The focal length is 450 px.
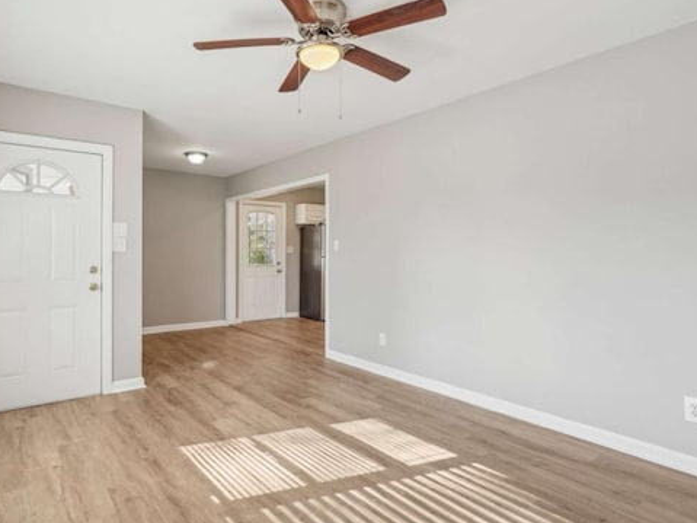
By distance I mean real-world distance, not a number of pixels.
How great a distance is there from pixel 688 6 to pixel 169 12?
2733 mm

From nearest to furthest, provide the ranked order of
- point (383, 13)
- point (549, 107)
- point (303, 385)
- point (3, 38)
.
point (383, 13) < point (3, 38) < point (549, 107) < point (303, 385)

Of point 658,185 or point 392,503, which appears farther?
point 658,185

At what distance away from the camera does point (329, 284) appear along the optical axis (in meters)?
5.10

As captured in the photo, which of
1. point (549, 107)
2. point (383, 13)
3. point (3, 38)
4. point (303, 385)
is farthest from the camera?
point (303, 385)

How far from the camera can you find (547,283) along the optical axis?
10.8ft

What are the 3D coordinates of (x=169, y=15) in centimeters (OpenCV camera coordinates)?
(-98, -134, 235)

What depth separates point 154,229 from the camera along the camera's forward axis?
6.53 metres

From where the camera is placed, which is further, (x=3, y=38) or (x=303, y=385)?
(x=303, y=385)

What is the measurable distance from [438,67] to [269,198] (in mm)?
5057

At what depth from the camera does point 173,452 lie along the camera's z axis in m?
2.67

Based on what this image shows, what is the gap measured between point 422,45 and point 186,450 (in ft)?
9.49

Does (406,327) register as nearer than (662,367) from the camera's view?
No

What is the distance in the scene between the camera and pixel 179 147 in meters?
5.24

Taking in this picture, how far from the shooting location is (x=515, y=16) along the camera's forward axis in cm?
252

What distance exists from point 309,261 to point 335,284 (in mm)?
3170

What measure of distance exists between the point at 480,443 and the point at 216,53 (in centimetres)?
301

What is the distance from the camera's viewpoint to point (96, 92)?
340cm

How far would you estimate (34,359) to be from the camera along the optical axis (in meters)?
3.35

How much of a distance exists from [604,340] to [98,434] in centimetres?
333

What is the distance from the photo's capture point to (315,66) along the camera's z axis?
2.37 metres

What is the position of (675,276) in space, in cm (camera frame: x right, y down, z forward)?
(184, 8, 273)

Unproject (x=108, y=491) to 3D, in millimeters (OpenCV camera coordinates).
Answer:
(-1222, 1167, 2204)
